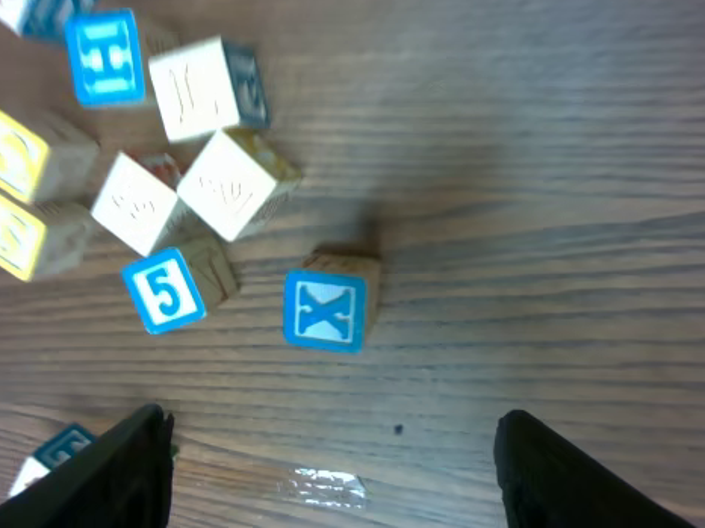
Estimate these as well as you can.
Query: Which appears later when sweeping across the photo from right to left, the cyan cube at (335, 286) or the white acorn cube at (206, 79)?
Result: The white acorn cube.
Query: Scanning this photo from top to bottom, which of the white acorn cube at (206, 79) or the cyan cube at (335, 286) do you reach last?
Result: The cyan cube.
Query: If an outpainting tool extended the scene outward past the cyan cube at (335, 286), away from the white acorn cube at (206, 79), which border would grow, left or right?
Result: Right.
